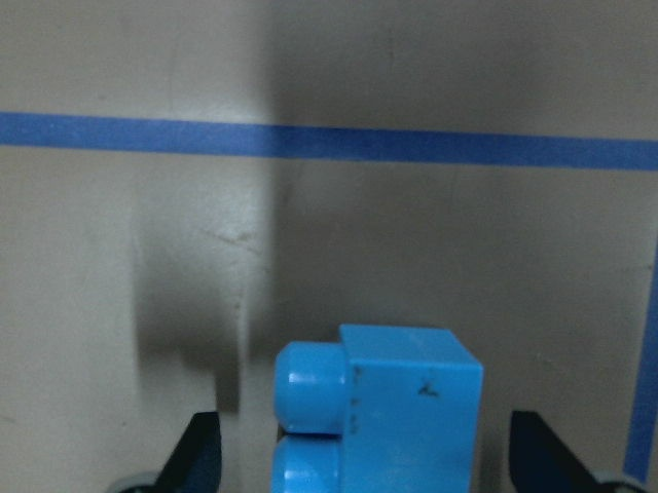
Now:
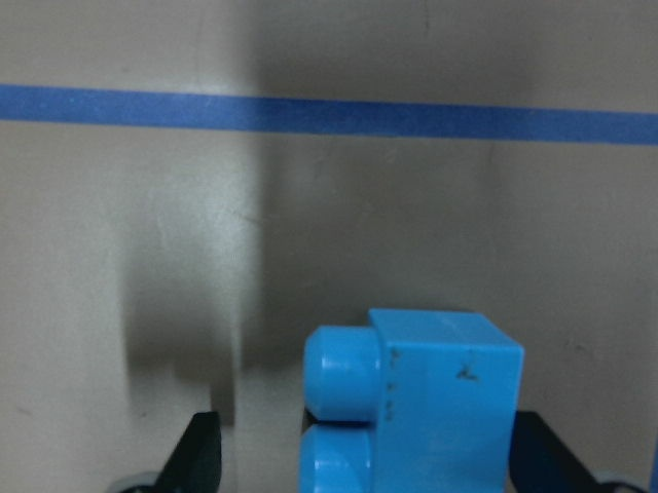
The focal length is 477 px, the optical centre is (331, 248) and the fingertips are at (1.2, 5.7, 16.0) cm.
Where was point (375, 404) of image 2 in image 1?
[341, 418]
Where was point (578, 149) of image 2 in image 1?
[540, 173]
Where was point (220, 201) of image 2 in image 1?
[195, 221]
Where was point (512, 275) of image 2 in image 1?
[479, 293]
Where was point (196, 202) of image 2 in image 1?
[172, 222]
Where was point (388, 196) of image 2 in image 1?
[356, 217]
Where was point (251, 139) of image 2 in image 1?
[224, 162]
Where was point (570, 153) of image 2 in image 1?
[532, 177]
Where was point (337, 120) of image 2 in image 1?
[306, 145]
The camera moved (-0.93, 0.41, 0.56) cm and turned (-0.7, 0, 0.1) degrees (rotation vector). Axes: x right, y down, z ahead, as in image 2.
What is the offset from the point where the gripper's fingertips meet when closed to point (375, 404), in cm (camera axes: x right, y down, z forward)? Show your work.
In image 1: (341, 418)
Lens distortion: small
Corrected for the turn = (341, 418) rotated by (0.7, 0, -0.1) degrees = (341, 411)
Parallax in x = 341 − 375 = -34 px
Pixels from centre = 341 − 331 = 10 px
Depth = (focal length × move right − pixels from centre × move ahead) ÷ parallax = (477 × (-0.93) − 10 × 0.56) ÷ (-34) = (-443.61 − 5.6) ÷ (-34) = -449.21 ÷ (-34) = 13.2 cm
Right of the camera = (x − centre x) × depth ÷ focal length = (375 − 331) × 13.2 ÷ 477 = 1.2 cm
Down from the camera = (y − centre y) × depth ÷ focal length = (404 − 248) × 13.2 ÷ 477 = 4.3 cm
Offset = (right, down, depth) − fingertips = (1.2, 4.3, 13.2) − (1.2, 5.7, 16.0) = (0.0, -1.4, -2.8) cm
Would the fingertips close on that exact spot? maybe
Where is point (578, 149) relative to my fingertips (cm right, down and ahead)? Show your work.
In image 1: (540, 173)
Lens distortion: small
Corrected for the turn = (540, 173) rotated by (0.7, 0, -0.1) degrees = (540, 167)
Parallax in x = 540 − 578 = -38 px
Pixels from centre = 540 − 331 = 209 px
Depth = (focal length × move right − pixels from centre × move ahead) ÷ parallax = (477 × (-0.93) − 209 × 0.56) ÷ (-38) = (-443.61 − 117.04) ÷ (-38) = -560.65 ÷ (-38) = 14.8 cm
Right of the camera = (x − centre x) × depth ÷ focal length = (578 − 331) × 14.8 ÷ 477 = 7.7 cm
Down from the camera = (y − centre y) × depth ÷ focal length = (149 − 248) × 14.8 ÷ 477 = -3.1 cm
Offset = (right, down, depth) − fingertips = (7.7, -3.1, 14.8) − (1.2, 5.7, 16.0) = (6.5, -8.8, -1.2) cm
Would the fingertips close on that exact spot? no
